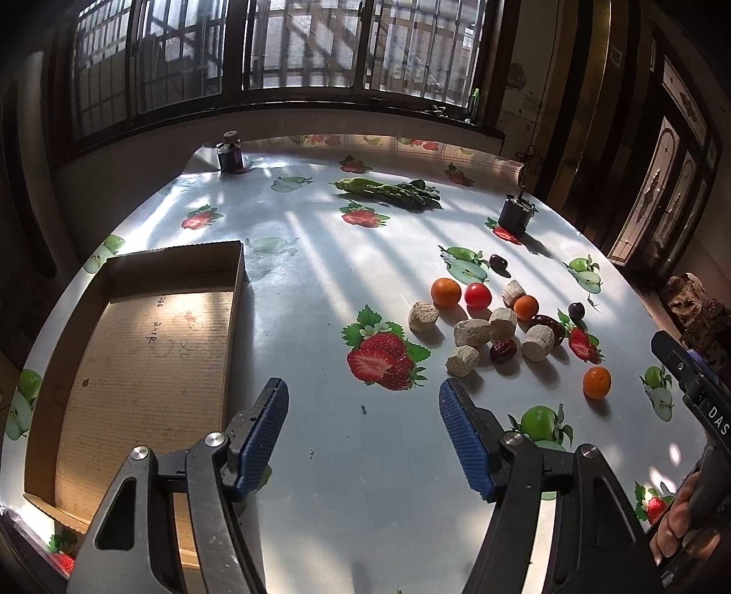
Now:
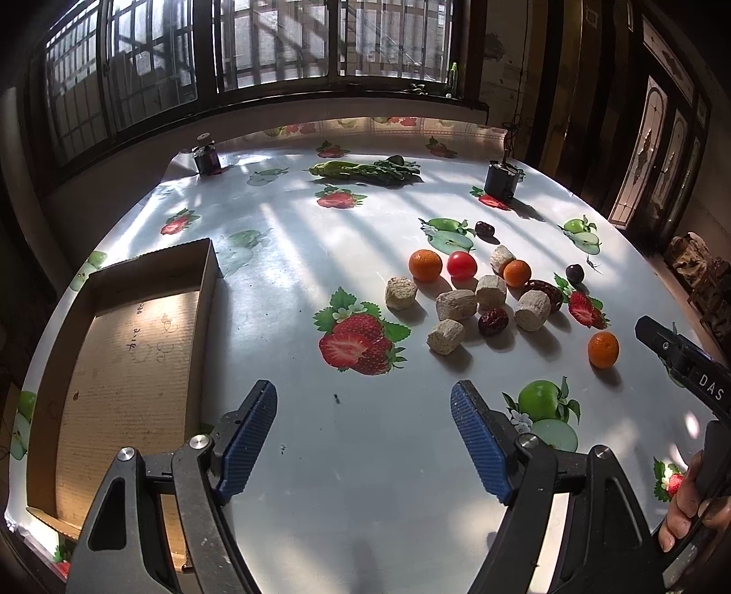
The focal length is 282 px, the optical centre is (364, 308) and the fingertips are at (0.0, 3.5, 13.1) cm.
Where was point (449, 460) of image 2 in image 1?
[460, 470]
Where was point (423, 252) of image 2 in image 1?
[445, 281]
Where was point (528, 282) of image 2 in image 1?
[535, 316]
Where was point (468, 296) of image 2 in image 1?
[484, 326]
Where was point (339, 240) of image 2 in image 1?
[365, 258]
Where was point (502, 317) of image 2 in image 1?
[512, 347]
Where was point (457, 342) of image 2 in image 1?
[472, 367]
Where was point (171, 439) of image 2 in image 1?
[193, 438]
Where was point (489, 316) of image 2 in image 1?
[501, 346]
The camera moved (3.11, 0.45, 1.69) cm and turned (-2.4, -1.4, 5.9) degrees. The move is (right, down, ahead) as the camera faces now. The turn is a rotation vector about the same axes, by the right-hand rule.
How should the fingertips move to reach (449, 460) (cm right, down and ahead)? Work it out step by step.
Same point in image 1: (460, 470)
Lens distortion: too large to triangulate
Depth by eye ~ 16.0 cm
Right of the camera ~ 5.6 cm
Down from the camera ~ 10.0 cm
Offset = (right, down, depth) - fingertips = (5.6, 10.0, 16.0) - (0.0, 3.5, 13.1) = (5.6, 6.5, 2.9) cm
Is that point where the fingertips would close? no
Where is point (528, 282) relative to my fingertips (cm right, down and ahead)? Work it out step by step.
Same point in image 1: (535, 316)
Lens distortion: too large to triangulate
Depth by eye ~ 25.9 cm
Right of the camera ~ 17.2 cm
Down from the camera ~ -2.7 cm
Offset = (right, down, depth) - fingertips = (17.2, -2.7, 25.9) - (0.0, 3.5, 13.1) = (17.2, -6.2, 12.8) cm
Is that point where the fingertips would close? no
